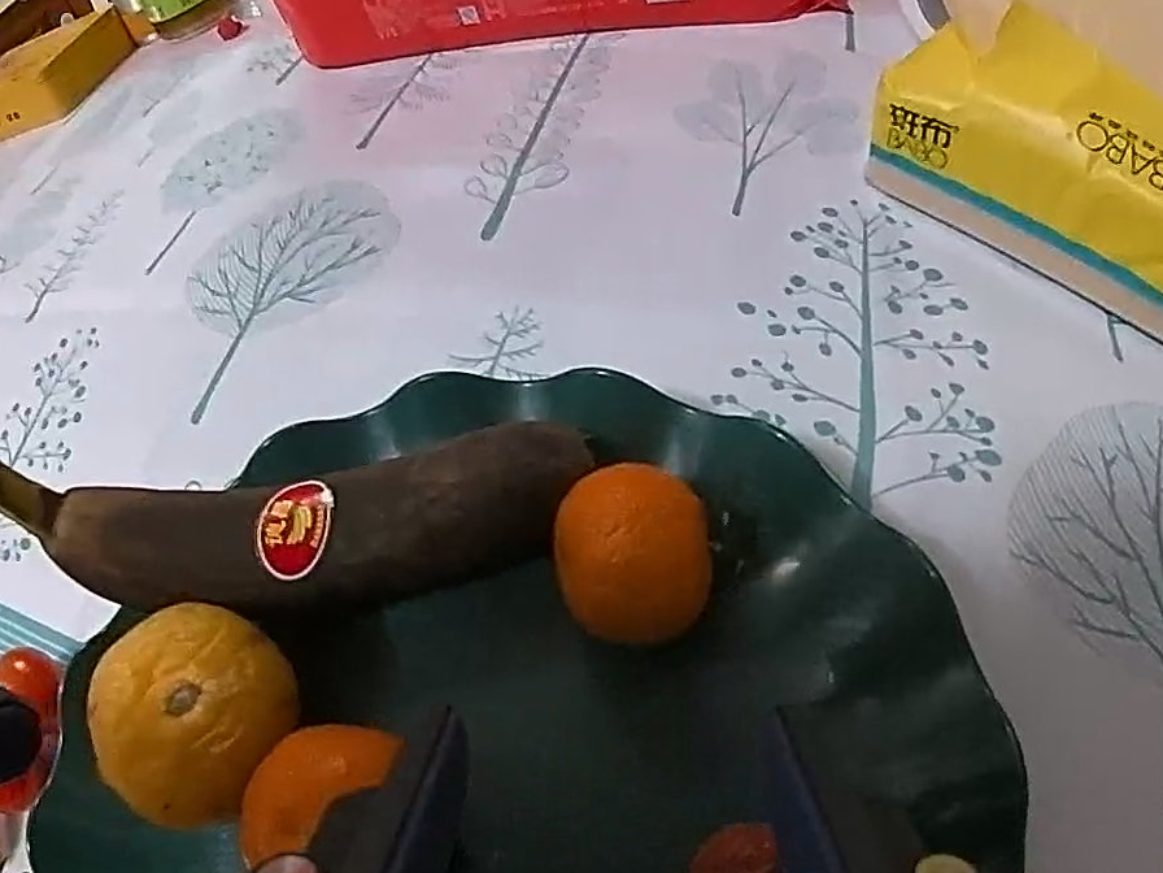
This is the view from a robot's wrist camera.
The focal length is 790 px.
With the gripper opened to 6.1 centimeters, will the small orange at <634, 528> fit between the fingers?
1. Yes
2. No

1.

